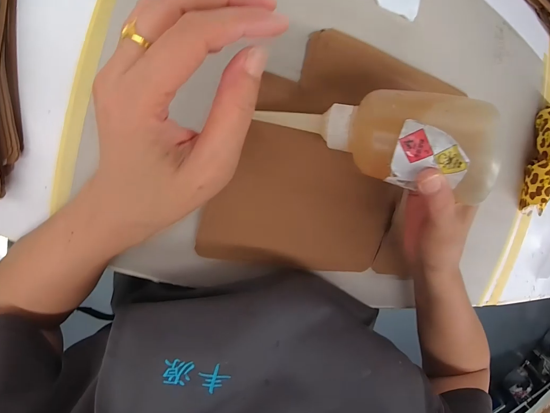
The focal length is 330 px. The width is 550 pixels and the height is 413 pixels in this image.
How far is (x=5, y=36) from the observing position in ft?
0.509

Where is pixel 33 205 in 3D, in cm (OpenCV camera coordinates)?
(-18.8, 0.4, 20.7)

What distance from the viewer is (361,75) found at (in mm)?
245

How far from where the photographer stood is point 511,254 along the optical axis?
409mm

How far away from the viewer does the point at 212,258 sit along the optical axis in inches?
10.10

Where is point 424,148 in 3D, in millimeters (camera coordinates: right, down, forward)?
(85, -29, 168)

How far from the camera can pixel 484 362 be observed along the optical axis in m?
0.293

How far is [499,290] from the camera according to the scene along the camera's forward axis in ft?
1.393

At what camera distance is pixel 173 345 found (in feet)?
0.586

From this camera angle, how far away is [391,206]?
0.298 meters

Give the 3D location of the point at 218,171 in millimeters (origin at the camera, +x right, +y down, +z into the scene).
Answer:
(-24, -15, 137)

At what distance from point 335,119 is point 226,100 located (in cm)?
9.2

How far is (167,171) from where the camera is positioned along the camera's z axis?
0.131m
